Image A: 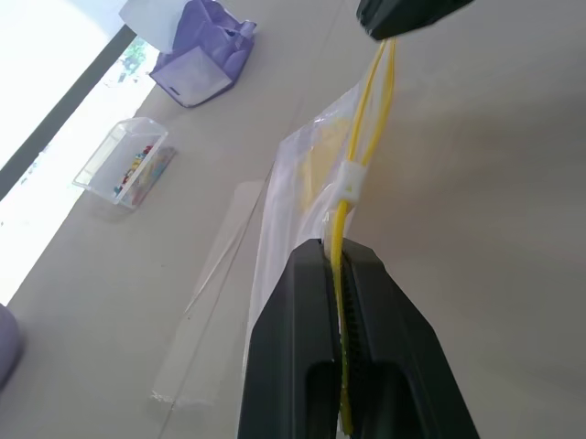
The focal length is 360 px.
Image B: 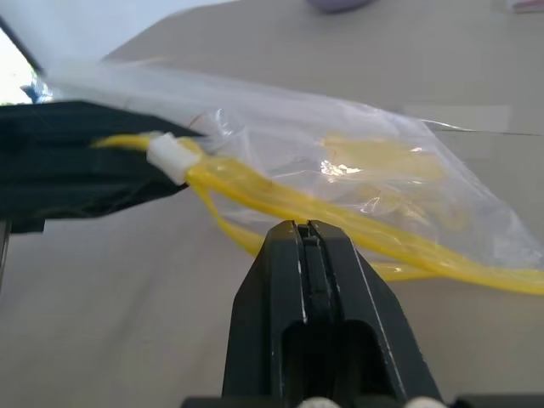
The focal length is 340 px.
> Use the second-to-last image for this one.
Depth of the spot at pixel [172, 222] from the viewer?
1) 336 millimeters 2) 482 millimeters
1
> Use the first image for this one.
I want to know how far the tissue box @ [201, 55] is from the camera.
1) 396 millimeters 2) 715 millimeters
1
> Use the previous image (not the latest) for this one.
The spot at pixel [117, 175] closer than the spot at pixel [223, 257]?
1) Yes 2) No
2
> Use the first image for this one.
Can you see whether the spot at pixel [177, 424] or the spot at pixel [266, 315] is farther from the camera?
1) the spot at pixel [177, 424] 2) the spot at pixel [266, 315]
1
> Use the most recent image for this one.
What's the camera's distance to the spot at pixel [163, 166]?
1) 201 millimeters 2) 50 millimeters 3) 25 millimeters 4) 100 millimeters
4
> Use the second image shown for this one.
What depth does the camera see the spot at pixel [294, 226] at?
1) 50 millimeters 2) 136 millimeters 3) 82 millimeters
3
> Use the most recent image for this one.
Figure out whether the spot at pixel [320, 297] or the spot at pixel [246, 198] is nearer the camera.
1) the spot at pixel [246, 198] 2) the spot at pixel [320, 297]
2
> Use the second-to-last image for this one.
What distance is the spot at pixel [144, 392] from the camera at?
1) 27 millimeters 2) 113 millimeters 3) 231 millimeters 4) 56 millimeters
3
